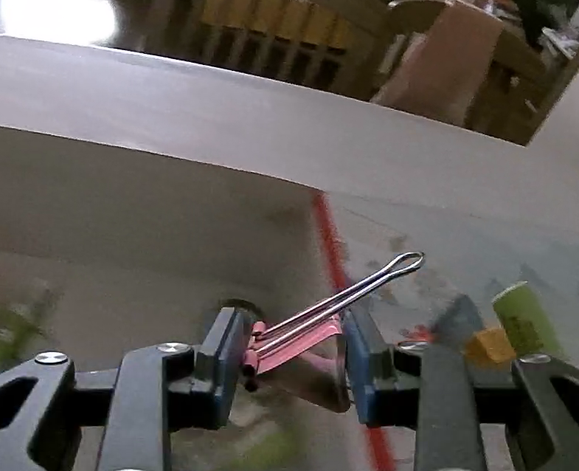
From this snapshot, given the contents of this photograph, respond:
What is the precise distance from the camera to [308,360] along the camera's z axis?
164 millimetres

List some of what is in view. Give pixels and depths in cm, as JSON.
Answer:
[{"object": "open cardboard box", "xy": [107, 156], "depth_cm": 31.9}, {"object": "pink binder clip", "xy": [299, 342], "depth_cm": 16.2}]

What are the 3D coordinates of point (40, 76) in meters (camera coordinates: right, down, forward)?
(-0.254, -0.158, 0.507)

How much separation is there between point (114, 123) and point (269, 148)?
158 millimetres

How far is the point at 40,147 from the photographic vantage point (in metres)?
0.305

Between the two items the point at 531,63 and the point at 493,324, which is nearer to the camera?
the point at 493,324

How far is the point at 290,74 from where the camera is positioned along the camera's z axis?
182.5cm

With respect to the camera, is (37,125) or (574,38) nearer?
(37,125)

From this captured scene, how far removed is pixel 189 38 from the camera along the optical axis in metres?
1.919

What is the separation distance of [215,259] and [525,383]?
0.313 metres

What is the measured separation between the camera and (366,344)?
0.131 metres

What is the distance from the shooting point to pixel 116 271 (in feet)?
1.264

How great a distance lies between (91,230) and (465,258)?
0.371 meters

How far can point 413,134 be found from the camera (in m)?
0.687

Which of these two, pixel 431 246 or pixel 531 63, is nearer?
pixel 431 246

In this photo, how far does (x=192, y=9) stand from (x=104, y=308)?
5.857ft

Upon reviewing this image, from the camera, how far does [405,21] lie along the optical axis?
3.553 feet

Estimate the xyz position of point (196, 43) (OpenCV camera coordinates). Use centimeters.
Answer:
(-34.1, -69.6, 191.6)
